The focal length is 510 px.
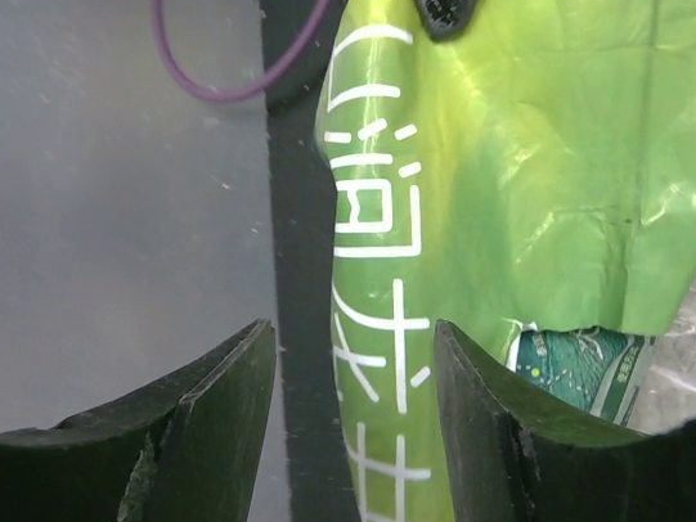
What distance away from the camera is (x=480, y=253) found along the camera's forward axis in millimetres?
173

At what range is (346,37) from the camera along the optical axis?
16.5cm

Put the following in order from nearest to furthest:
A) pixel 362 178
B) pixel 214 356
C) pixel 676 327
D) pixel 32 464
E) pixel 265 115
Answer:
pixel 32 464 < pixel 214 356 < pixel 362 178 < pixel 676 327 < pixel 265 115

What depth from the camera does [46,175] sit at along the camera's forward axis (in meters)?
0.389

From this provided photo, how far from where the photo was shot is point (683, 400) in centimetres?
27.1

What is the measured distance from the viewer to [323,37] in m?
0.318

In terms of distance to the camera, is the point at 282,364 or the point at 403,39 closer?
the point at 403,39

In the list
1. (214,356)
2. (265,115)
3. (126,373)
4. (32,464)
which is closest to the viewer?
(32,464)

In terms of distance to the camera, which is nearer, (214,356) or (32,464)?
(32,464)

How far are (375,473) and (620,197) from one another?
12.6 centimetres

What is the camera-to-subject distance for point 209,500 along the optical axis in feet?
0.301

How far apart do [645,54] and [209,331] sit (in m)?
0.297

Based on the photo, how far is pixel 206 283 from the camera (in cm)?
35.3

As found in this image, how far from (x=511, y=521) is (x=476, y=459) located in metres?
0.021

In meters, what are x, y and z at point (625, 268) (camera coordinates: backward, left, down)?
(-0.171, -0.097, 0.002)

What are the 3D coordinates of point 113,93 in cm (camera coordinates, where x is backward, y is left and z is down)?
(-36.8, 16.7, -12.0)

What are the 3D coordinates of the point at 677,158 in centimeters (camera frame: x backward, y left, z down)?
(-15.9, -10.7, -3.3)

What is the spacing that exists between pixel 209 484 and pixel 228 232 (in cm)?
26.7

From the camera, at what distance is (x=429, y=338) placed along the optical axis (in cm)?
16.3

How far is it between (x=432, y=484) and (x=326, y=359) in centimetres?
17.1

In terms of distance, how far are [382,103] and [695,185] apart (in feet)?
0.342

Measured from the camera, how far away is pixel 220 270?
349 mm

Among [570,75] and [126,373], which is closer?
[570,75]
